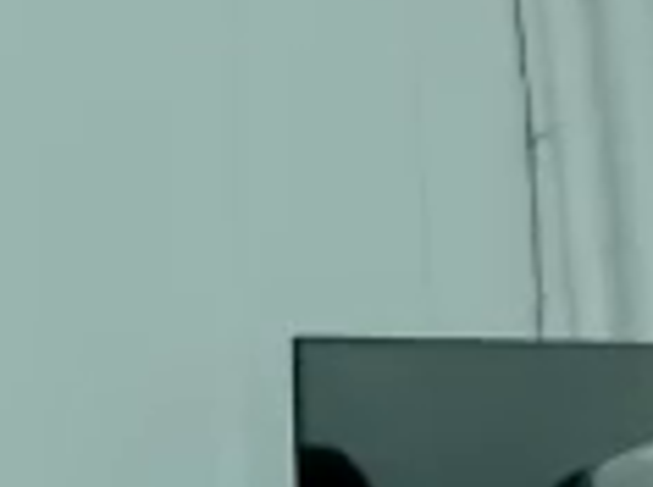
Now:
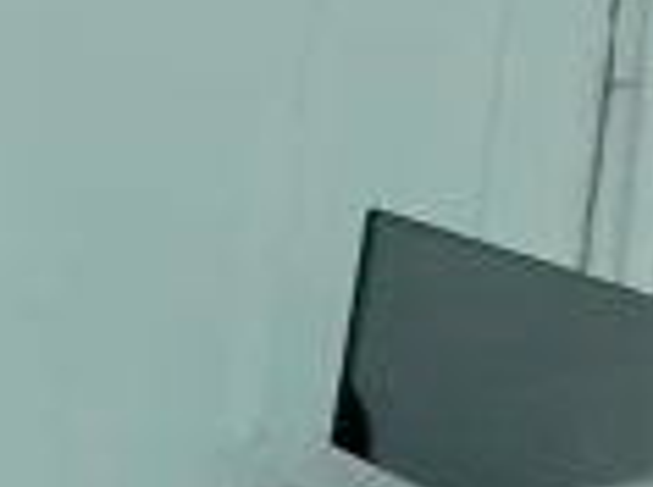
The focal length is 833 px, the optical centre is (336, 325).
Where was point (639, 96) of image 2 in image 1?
[557, 143]
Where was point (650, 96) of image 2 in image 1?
[568, 141]
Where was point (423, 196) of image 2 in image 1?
[359, 289]
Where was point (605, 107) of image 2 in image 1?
[530, 158]
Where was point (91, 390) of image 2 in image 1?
out of view
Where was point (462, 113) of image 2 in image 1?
[389, 200]
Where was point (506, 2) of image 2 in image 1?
[414, 86]
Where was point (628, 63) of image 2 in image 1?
[542, 113]
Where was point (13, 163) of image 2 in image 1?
out of view
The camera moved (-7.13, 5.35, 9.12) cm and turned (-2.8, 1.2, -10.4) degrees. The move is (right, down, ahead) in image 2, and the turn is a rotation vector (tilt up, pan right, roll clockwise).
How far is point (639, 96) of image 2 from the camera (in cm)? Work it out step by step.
Same point in image 1: (557, 143)
Lens distortion: too large to triangulate
Depth ≈ 114.0 cm
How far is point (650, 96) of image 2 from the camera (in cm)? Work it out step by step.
Same point in image 1: (568, 141)
Lens distortion: too large to triangulate
Depth ≈ 113.2 cm
